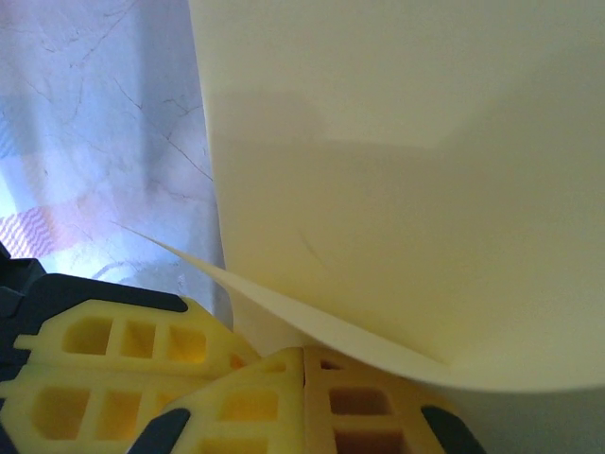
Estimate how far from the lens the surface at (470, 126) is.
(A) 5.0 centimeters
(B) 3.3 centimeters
A
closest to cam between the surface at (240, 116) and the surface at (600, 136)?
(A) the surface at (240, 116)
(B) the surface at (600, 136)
B
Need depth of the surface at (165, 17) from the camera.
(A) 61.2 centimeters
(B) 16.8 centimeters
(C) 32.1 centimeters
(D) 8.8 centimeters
D
